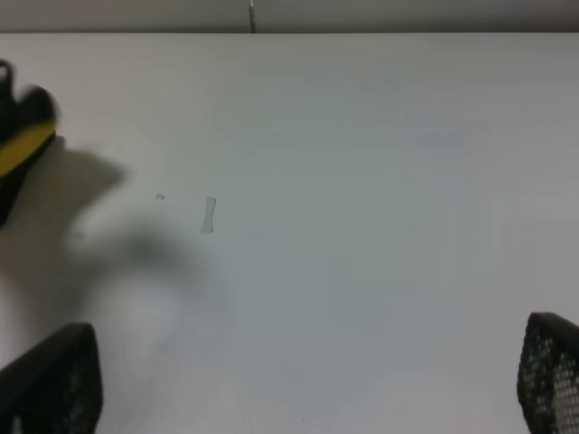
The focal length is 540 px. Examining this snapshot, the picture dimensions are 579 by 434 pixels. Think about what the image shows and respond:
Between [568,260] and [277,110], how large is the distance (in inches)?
11.90

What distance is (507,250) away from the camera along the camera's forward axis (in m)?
0.439

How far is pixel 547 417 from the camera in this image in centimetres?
10.9

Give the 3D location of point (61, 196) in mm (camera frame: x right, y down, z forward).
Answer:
(-204, -22, 495)

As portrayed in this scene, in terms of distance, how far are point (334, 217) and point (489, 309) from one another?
14.3cm

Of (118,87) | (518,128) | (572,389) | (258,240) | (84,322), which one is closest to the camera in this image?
(572,389)

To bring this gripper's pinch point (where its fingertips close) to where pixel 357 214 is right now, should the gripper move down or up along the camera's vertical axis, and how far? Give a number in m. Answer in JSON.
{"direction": "up", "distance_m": 0.036}

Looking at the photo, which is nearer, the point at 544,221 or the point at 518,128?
the point at 544,221

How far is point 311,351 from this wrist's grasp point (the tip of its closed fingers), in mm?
277

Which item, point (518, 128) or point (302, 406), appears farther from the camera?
point (518, 128)

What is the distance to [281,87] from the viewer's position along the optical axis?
587 mm

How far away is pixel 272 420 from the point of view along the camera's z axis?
359 mm

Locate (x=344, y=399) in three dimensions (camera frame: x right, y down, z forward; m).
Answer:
(0.038, 0.120, 0.367)

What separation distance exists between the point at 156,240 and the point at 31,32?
14.86 inches

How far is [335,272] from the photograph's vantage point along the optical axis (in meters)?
0.432

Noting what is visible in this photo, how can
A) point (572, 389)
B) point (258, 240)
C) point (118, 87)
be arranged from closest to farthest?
point (572, 389) → point (258, 240) → point (118, 87)

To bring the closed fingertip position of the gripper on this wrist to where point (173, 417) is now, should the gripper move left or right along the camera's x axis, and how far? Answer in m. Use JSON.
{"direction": "left", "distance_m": 0.080}

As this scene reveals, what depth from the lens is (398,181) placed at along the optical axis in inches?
19.40

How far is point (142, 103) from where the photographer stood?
0.577 meters

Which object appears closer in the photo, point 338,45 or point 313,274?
point 313,274

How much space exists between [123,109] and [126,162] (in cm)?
8.1

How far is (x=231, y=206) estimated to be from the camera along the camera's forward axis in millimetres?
480

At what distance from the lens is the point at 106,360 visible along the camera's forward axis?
0.392 metres

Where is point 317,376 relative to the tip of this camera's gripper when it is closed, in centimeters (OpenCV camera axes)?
(1.6, 7.7, 25.7)

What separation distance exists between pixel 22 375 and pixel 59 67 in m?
0.605

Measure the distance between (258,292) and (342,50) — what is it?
0.334 metres

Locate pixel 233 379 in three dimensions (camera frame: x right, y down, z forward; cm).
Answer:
(-3.7, 11.0, 37.9)
